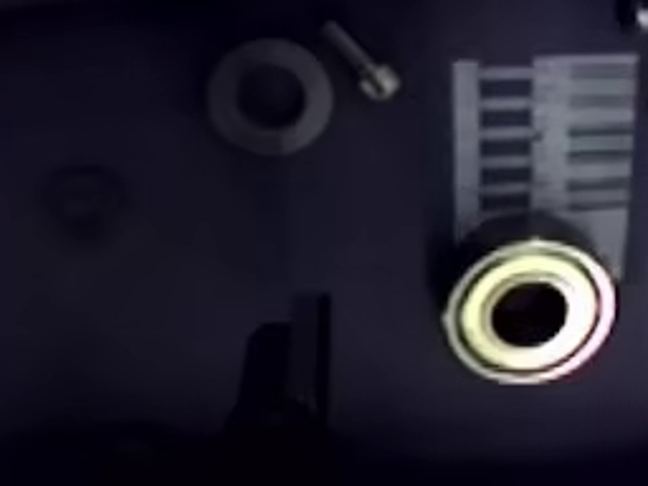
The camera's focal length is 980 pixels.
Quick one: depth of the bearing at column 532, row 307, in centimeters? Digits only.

19.9

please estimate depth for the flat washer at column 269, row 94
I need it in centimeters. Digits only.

18.0

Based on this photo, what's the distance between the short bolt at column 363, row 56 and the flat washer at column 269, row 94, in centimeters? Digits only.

2.0

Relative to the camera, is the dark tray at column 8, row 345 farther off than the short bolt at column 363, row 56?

Yep

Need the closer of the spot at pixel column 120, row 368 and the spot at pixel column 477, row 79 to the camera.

spot at pixel column 477, row 79

